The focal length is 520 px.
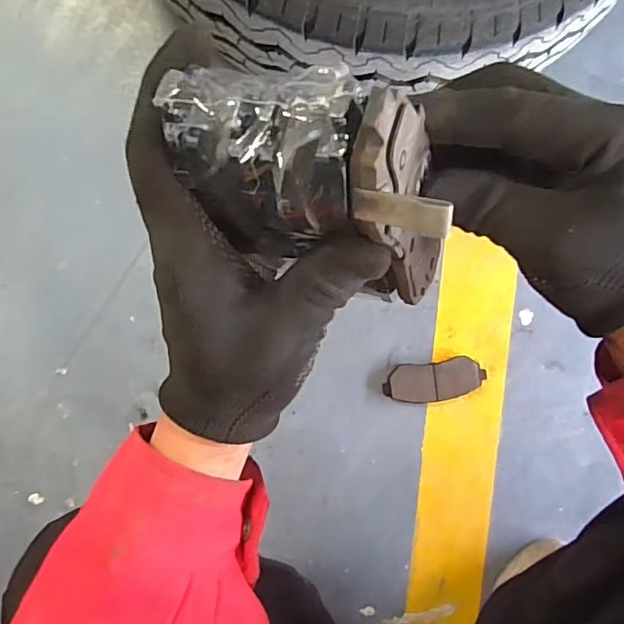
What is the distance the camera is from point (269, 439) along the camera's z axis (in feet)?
2.16

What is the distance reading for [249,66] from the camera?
586 millimetres

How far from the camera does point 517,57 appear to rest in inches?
20.02

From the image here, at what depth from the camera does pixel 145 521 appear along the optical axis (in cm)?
24.7

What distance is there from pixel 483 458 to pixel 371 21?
0.51 metres

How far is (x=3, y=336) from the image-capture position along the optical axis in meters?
0.67

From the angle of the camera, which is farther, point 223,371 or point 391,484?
point 391,484

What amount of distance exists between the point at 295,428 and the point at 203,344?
464 mm

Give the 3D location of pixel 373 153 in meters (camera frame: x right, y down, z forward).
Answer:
(0.020, -0.049, 0.170)

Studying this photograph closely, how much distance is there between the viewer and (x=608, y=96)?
0.70 m

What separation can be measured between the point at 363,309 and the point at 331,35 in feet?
1.00

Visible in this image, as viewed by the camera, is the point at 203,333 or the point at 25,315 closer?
the point at 203,333

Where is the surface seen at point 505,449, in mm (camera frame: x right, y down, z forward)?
(255, 183, 651)

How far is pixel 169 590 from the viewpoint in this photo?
9.95 inches

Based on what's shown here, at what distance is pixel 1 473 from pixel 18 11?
0.53 metres

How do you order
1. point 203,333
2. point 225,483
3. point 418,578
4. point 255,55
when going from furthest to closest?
point 418,578, point 255,55, point 225,483, point 203,333

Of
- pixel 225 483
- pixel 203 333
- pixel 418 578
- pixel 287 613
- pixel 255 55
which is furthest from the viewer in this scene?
pixel 418 578

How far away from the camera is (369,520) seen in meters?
0.65

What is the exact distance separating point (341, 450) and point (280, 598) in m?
0.28

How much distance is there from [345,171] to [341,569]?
1.978 feet

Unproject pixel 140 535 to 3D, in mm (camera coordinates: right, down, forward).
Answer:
(-79, 105, 247)

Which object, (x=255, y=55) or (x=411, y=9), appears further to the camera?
(x=255, y=55)

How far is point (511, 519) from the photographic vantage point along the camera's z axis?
0.65 m
